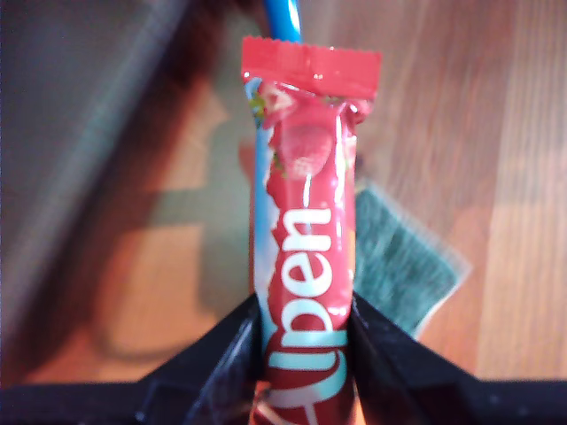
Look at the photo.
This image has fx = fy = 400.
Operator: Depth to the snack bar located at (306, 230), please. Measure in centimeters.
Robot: 11.6
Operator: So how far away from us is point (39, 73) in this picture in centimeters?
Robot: 18.2
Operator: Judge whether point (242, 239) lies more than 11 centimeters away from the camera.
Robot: Yes
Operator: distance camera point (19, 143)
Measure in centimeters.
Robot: 17.5
